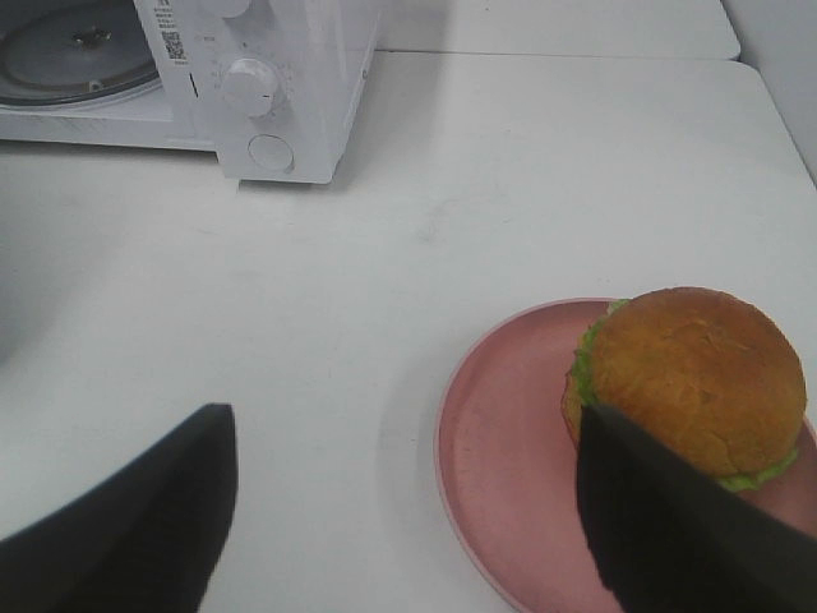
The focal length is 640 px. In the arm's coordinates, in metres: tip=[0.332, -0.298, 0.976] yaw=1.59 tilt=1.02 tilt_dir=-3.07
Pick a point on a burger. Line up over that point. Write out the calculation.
Burger: pixel (696, 385)
Going straight down, the gripper lands: below the picture
Error right in the picture ~ 0.126 m
Error up in the picture ~ 0.096 m
Picture right, in the arm's axes = (cos(yaw), sin(yaw)) = (cos(1.59), sin(1.59)) = (-0.019, 1.000)
Picture up, in the arm's axes = (-sin(yaw), cos(yaw)) = (-1.000, -0.019)
Move = error right * picture right + error up * picture up = 0.126 * (-0.019, 1.000) + 0.096 * (-1.000, -0.019) = (-0.098, 0.124) m
Target = tip + move = (0.332, -0.298) + (-0.098, 0.124) = (0.234, -0.174) m
Length of the move = sqrt((-0.098)**2 + 0.124**2) = 0.158 m
Lined up before moving (within 0.02 m)? 0.158 >= 0.02, so no
